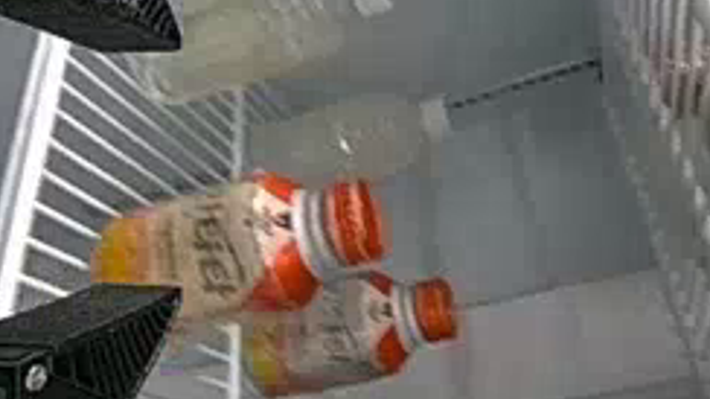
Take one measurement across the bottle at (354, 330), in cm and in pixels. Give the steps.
Actual size ≈ 12.9 cm
Endpoints: (246, 360), (451, 304)
Size in the image = sqrt((451 - 246)^2 + (360 - 304)^2) = 213 px
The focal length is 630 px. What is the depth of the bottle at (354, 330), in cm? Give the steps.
Distance from the camera = focal length * actual size / size in the image = 630 * 12.9 / 213 = 38.2 cm
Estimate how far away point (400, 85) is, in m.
0.573
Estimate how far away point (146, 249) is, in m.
0.277
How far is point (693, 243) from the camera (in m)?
0.377
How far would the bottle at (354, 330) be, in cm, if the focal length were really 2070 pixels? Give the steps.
Distance from the camera = focal length * actual size / size in the image = 2070 * 12.9 / 213 = 125.4 cm
